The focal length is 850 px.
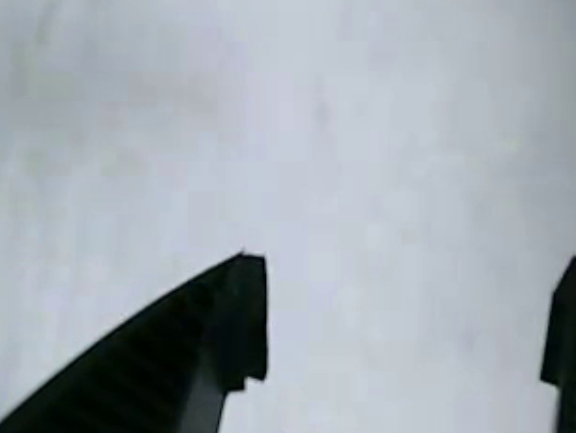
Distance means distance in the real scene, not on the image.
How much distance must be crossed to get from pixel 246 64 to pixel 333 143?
30mm

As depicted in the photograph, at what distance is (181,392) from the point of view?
0.10 meters

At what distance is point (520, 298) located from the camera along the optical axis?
0.708 feet

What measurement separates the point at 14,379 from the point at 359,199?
9.9 centimetres

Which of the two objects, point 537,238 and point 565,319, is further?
point 537,238

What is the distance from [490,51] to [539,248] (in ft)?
0.17

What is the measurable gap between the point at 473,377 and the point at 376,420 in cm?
2.7

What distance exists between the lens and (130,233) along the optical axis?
21.9 centimetres

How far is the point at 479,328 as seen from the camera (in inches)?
8.52

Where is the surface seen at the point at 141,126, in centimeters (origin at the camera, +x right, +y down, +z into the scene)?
(-3.8, -2.3, 21.8)

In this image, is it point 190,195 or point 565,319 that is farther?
point 190,195

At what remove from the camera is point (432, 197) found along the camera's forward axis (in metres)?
0.22

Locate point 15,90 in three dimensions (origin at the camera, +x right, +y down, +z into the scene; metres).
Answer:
(-0.070, -0.033, 0.219)

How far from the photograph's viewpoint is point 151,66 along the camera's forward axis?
8.59 inches

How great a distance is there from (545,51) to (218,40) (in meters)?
0.08

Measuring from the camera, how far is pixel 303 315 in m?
0.22

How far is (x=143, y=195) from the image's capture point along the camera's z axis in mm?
219

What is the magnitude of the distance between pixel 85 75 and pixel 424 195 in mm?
93

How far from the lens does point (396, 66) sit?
0.22 metres

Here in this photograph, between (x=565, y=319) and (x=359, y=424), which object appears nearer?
(x=565, y=319)

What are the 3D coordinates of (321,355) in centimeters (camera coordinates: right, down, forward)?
(0.9, 3.5, 21.8)
